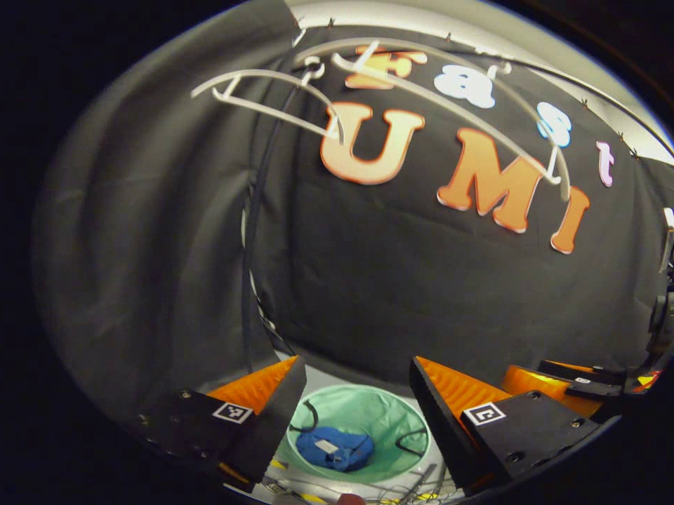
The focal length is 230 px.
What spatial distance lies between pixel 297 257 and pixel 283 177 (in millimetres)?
268

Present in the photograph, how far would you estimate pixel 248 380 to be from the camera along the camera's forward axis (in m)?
0.099

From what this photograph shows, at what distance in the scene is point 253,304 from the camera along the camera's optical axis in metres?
0.549

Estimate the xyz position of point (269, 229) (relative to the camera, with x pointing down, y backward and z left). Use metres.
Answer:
(-0.076, -0.637, 0.200)

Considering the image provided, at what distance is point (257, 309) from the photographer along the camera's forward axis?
560 millimetres

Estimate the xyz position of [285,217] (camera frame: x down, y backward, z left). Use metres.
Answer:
(-0.115, -0.629, 0.150)

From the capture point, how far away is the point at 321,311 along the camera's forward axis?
0.658 m

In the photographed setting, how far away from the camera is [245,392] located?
0.085 m

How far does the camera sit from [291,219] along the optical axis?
62.6cm

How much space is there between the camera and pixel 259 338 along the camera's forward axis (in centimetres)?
56.8

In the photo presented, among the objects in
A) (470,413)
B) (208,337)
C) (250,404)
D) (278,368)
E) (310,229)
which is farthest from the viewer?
(310,229)

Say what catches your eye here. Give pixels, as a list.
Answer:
- green laundry hamper (406,419)
- dark curved pole (246,280)
- black cloth wall (406,280)
- blue clothes (334,449)

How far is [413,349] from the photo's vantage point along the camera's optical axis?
1.950ft

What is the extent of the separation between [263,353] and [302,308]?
203 mm

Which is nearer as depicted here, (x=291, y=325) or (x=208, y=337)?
(x=208, y=337)

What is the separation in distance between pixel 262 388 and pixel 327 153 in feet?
1.953

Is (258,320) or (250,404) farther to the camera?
(258,320)

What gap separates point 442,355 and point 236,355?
2.016 feet
